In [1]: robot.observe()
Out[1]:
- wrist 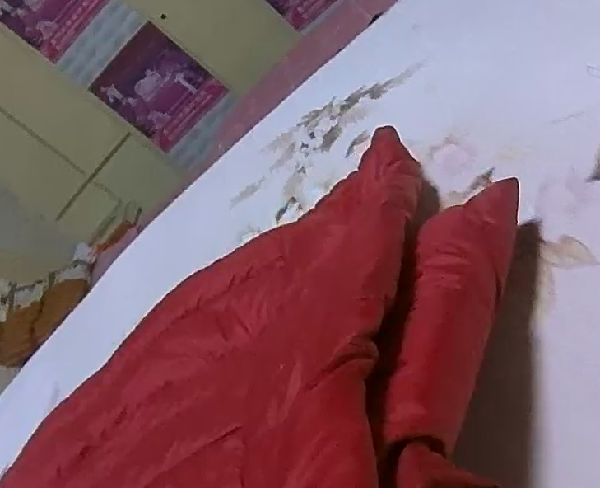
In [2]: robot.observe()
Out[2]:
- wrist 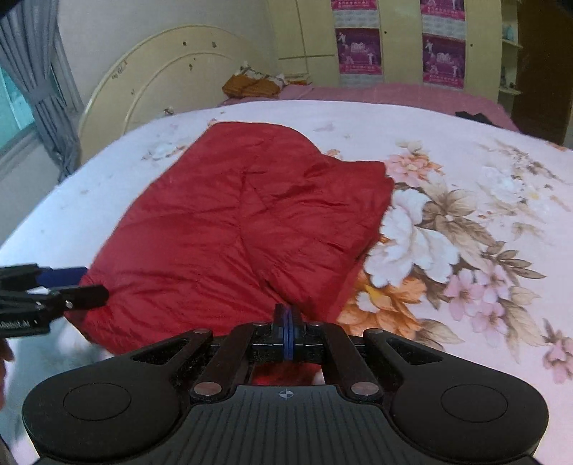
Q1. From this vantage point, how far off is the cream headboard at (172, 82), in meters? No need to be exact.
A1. Looks like 1.1 metres.

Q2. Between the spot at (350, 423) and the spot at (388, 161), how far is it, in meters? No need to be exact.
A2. Around 0.4 metres, point to point.

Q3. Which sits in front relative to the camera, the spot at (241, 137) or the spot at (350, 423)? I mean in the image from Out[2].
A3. The closer one is the spot at (350, 423).

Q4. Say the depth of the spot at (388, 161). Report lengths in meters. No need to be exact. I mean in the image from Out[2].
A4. I'd say 0.4 metres.

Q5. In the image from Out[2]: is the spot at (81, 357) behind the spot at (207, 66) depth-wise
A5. No.

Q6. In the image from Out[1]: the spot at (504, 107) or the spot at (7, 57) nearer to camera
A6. Looks like the spot at (504, 107).

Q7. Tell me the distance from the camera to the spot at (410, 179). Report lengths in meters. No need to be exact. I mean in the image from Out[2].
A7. 0.3 metres from the camera.

